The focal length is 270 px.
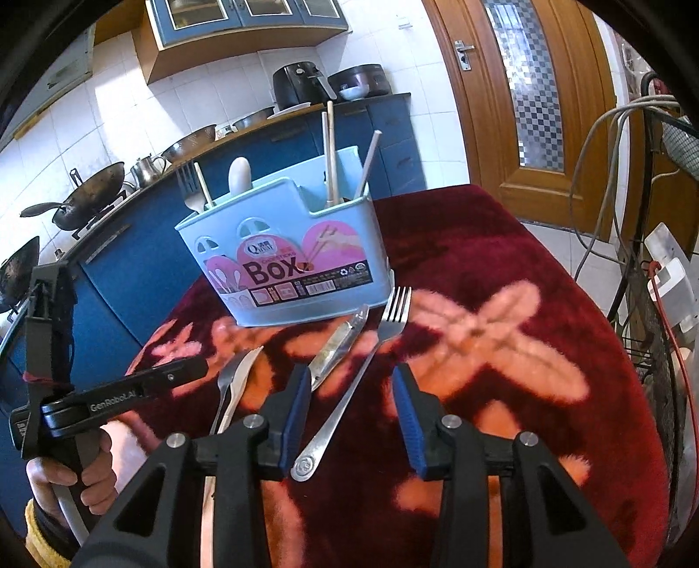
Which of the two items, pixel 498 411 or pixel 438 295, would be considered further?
pixel 438 295

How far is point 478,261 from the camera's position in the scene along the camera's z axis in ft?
0.864

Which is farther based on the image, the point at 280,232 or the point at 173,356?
the point at 173,356

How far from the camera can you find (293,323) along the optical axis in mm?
277

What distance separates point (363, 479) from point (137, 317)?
728 mm

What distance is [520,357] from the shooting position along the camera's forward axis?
160 millimetres

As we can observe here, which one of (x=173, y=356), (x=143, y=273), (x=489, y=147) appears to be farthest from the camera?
(x=489, y=147)

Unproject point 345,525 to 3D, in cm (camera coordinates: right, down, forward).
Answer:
(-0.3, 12.4, 11.1)

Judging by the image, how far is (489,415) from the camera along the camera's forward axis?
0.446ft

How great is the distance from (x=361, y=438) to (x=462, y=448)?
0.342 ft

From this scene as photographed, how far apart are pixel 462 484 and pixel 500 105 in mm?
1531

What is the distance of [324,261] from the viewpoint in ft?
0.757

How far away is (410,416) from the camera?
87 millimetres

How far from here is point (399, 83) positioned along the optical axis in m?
1.139

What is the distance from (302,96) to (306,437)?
1.303 m

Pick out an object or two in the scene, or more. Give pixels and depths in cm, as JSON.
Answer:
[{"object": "blue box", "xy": [288, 248], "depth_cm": 21.9}, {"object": "lone fork", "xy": [371, 354], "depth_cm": 20.7}]

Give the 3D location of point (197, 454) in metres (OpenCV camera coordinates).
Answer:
(-0.049, 0.048, 0.064)

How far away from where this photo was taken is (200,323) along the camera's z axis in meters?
0.333
